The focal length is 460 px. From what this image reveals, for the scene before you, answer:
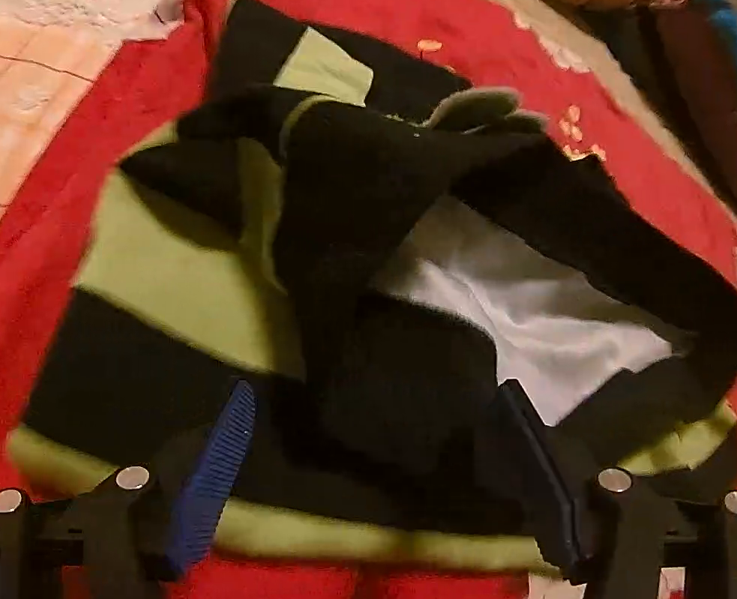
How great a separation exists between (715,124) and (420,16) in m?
0.664

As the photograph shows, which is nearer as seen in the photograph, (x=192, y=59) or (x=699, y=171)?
(x=192, y=59)

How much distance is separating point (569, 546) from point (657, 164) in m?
0.575

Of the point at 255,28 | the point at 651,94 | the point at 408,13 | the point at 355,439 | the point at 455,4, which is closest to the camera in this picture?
the point at 355,439

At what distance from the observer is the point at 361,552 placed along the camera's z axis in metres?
0.137

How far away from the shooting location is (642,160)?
448 millimetres

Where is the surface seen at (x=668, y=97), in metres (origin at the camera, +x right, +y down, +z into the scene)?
(0.542, -0.355, 0.641)

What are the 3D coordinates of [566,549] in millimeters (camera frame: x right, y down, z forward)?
(32, 42, 63)

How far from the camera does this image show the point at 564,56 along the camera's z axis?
1.416 feet

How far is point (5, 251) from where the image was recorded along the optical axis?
12.3cm

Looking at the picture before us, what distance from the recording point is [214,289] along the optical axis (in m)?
0.134

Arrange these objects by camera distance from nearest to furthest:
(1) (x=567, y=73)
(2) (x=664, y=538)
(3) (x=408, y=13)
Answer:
(2) (x=664, y=538) → (3) (x=408, y=13) → (1) (x=567, y=73)

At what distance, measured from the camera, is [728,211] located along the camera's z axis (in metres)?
0.698

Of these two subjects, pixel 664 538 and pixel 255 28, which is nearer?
pixel 664 538

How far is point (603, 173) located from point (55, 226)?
1.207 ft

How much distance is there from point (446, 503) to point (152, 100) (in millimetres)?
203

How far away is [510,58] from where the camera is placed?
1.170 feet

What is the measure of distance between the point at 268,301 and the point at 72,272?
7.0cm

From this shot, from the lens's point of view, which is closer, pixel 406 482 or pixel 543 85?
pixel 406 482

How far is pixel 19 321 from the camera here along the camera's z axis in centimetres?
11.2

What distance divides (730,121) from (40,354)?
0.940 m

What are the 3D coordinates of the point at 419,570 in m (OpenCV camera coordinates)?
(0.019, 0.105, 0.154)

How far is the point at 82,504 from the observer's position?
0.067m
